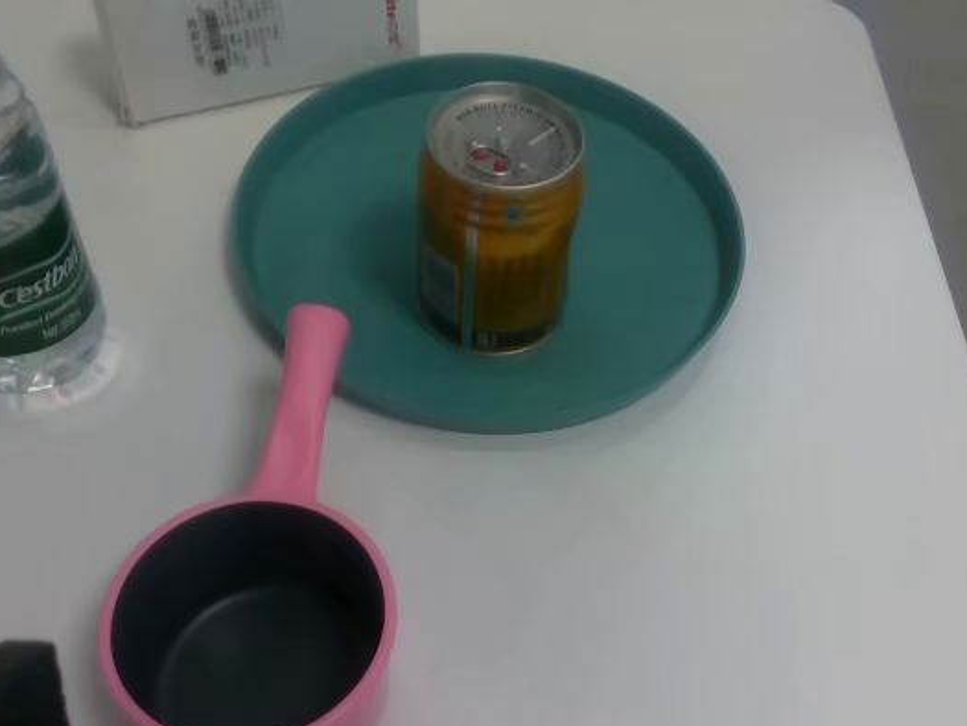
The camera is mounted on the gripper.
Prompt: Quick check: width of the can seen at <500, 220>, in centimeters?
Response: 6.0 cm.

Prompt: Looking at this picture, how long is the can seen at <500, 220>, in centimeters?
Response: 10.7 cm.

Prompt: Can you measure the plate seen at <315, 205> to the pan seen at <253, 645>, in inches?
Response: 8.8 in.

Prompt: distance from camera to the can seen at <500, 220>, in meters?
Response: 0.408 m.

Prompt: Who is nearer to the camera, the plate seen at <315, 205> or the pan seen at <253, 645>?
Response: The pan.

